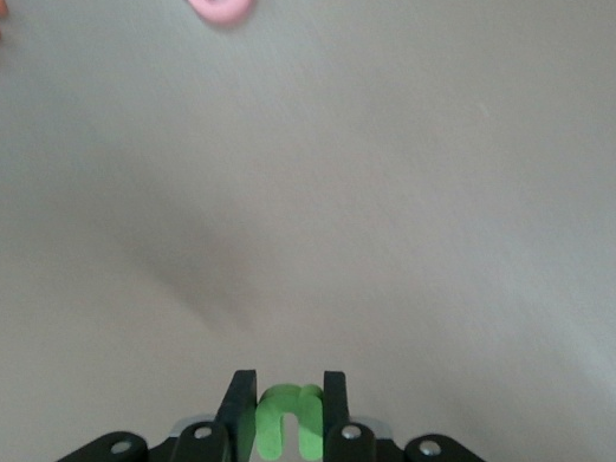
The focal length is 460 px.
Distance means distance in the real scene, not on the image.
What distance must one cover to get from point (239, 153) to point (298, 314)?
0.285 feet

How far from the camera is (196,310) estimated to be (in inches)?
9.29

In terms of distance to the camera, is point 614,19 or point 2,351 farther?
point 2,351

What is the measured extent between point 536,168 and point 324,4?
13.1 centimetres

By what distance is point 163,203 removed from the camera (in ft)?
0.756

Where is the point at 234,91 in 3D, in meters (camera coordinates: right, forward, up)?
(-0.035, 0.224, 0.067)

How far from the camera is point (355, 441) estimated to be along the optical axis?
11.3cm

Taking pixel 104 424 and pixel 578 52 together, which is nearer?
pixel 578 52

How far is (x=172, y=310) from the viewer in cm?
23.6

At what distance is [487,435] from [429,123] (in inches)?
6.62

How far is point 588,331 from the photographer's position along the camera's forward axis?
0.769 feet

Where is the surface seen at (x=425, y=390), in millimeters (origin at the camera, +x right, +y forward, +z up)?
(62, 239, -85)

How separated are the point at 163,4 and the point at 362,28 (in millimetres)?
95

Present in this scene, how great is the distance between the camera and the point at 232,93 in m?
0.224

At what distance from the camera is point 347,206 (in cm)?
22.9

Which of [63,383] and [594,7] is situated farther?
[63,383]

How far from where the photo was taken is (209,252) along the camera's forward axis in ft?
0.764

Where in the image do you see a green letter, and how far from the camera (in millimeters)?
(272, 411), 151 millimeters
